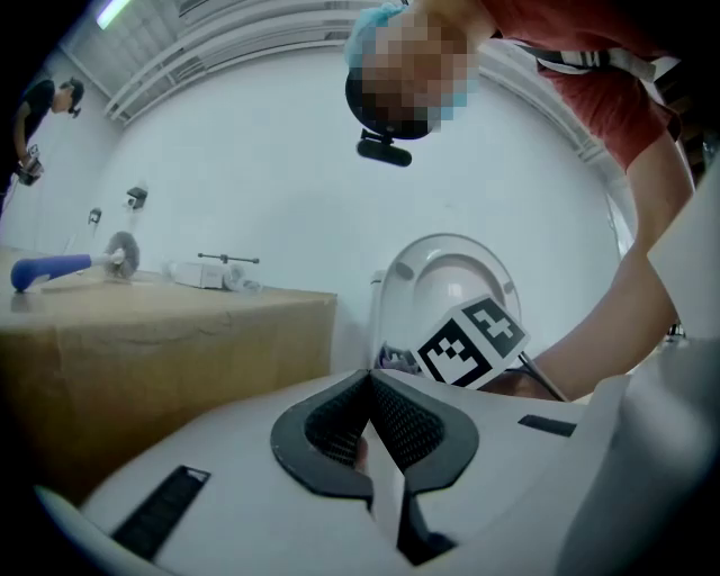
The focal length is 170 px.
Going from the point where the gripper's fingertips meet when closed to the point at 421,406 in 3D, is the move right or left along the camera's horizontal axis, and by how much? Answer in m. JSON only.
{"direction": "right", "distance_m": 0.018}

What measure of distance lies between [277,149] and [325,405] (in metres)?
0.881

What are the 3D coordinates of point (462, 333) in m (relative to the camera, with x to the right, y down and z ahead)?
(0.080, 0.037, 0.122)

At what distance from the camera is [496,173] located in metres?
0.621

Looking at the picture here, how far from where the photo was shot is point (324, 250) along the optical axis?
0.537 m

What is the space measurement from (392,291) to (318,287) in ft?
0.947

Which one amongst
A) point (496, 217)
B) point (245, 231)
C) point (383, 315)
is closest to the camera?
point (383, 315)

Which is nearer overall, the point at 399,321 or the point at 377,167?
the point at 399,321

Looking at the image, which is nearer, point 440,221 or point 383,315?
point 383,315

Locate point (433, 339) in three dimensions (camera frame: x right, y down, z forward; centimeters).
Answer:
(6.4, 4.7, 14.2)

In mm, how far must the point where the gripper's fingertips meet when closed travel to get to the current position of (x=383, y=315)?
194

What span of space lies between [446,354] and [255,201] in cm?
72.4

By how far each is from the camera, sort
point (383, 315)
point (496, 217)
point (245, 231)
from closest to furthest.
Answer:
point (383, 315) < point (245, 231) < point (496, 217)

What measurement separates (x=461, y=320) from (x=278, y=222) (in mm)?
606

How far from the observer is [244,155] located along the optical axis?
0.550 meters

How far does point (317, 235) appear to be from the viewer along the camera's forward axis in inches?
21.23

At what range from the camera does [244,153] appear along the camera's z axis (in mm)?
551

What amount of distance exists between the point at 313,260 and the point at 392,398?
0.505m

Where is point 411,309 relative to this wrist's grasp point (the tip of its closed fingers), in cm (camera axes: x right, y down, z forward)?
(8.5, -1.0, 20.4)

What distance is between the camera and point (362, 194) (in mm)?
563

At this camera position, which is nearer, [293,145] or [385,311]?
[385,311]

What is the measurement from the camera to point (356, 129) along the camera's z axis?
1.935 feet

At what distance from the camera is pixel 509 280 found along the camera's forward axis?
333 millimetres

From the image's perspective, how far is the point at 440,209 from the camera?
0.578 m

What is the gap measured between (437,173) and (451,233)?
0.442m

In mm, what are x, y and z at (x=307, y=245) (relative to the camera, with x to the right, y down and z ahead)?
(-180, -135, 534)

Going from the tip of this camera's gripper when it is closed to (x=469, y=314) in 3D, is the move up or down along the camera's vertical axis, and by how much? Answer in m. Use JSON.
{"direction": "up", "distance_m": 0.030}
